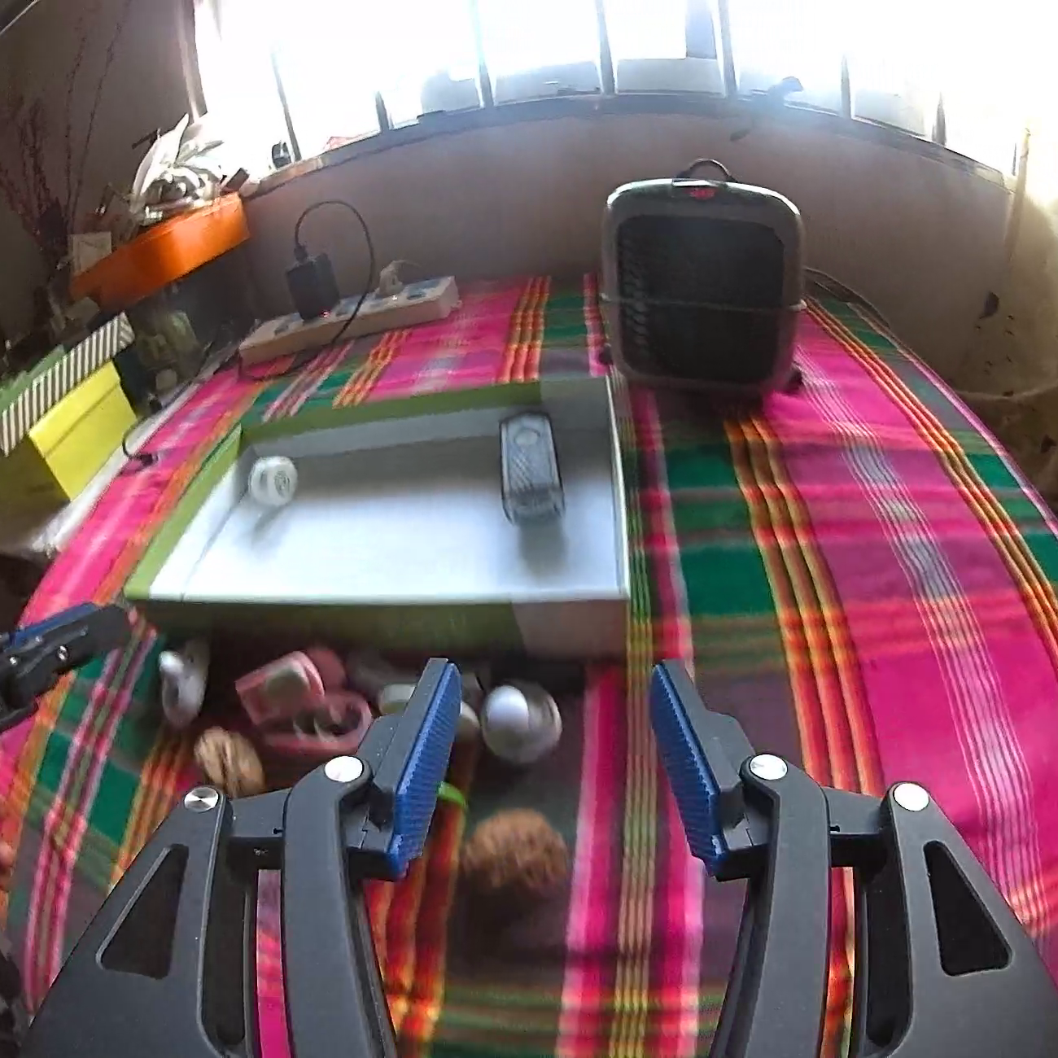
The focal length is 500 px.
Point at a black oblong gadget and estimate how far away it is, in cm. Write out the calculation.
Pixel: (530, 469)
Opposite edges: (499, 470), (558, 465)
Apparent size = √((558 − 499)² + (470 − 465)²) = 59 px
Real size ≈ 2.7 cm
Distance = focal length × real size ÷ apparent size = 500 × 2.7 ÷ 59 = 22.9 cm
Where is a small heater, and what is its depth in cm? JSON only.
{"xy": [705, 286], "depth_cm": 23.7}
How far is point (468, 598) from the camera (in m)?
0.158
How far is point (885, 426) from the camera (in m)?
0.259
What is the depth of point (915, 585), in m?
0.178
